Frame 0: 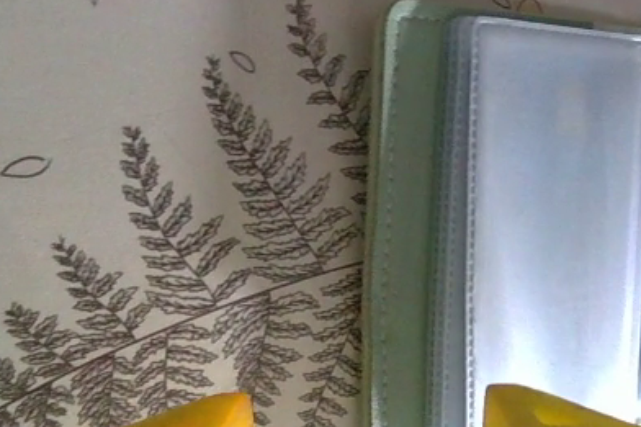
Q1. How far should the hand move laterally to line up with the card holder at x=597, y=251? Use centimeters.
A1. 5.2 right

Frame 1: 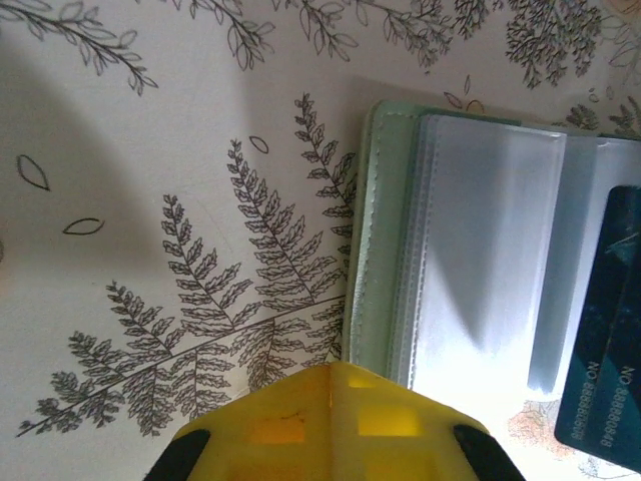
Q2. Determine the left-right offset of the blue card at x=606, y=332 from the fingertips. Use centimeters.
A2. 8.5 right

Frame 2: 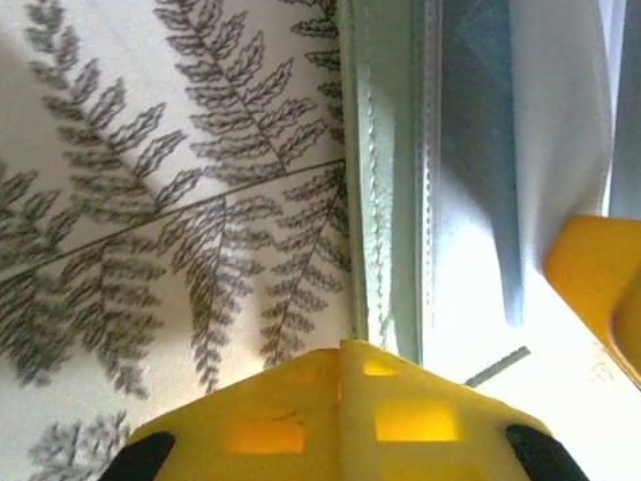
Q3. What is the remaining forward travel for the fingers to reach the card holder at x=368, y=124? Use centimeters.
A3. 1.8

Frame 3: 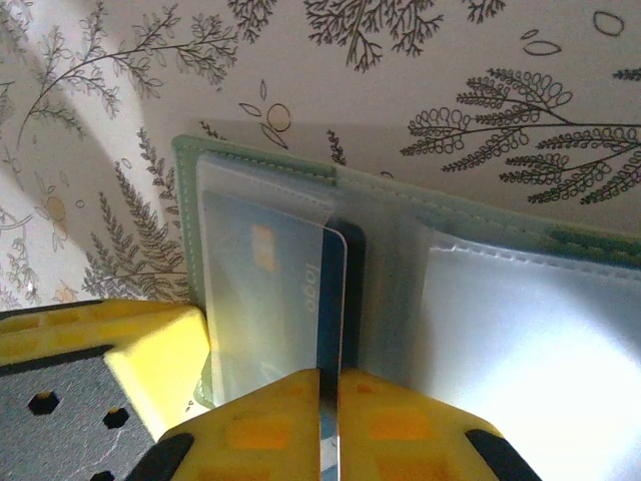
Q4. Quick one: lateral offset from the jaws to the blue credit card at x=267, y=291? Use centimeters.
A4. 1.7 left

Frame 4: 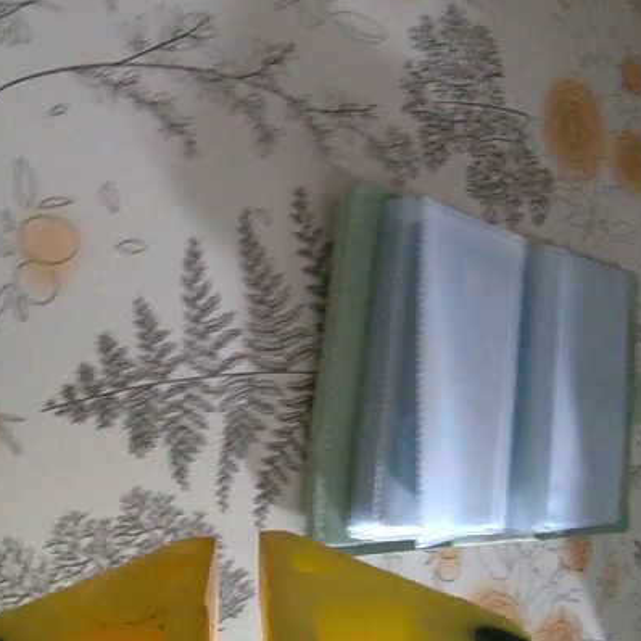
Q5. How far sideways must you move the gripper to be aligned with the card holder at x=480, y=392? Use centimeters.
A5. 7.6 right

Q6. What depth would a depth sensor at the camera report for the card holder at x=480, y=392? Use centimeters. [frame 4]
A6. 19.2

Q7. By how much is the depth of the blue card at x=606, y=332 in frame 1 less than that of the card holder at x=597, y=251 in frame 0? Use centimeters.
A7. 2.3

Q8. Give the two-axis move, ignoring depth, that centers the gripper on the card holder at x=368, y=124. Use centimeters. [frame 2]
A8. 0.5 right, 4.0 up

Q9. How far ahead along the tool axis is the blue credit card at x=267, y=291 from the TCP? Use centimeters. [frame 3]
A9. 2.5

